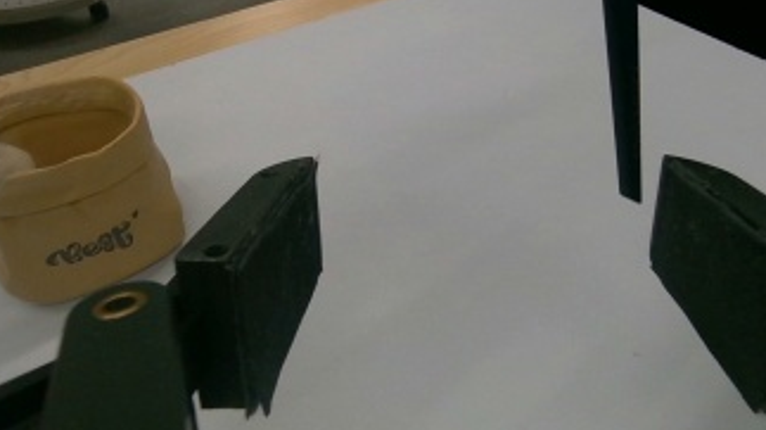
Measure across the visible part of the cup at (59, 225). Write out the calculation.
Actual span: about 9.9 cm
Endpoints: (45, 86), (68, 301)
Apparent span = sqrt((68 - 45)^2 + (301 - 86)^2) = 216 px
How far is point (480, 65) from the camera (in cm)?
40.5
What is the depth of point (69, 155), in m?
0.257
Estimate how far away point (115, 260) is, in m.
0.233
